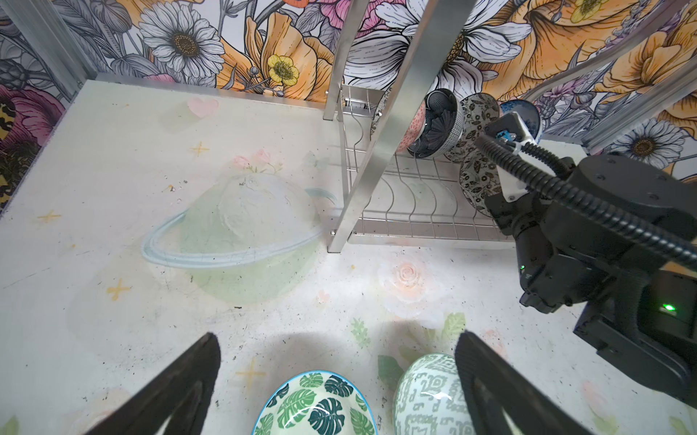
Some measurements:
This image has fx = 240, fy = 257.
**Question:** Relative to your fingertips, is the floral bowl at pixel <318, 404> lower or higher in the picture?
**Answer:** In the picture, the floral bowl at pixel <318, 404> appears lower than the fingertips.

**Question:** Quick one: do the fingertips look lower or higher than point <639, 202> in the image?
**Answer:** In the image, the fingertips appear lower than point <639, 202>.

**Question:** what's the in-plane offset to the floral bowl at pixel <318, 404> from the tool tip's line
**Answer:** Move 0.022 m left and 0.220 m down to align with the floral bowl at pixel <318, 404>.

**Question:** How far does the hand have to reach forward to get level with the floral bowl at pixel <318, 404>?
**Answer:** Around 0.094 m forward.

